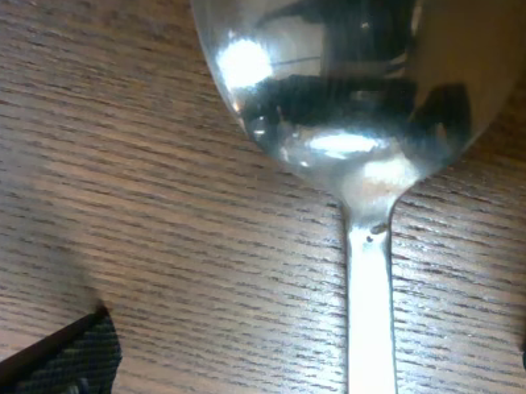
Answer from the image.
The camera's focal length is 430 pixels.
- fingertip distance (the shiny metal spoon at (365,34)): 0.07 m
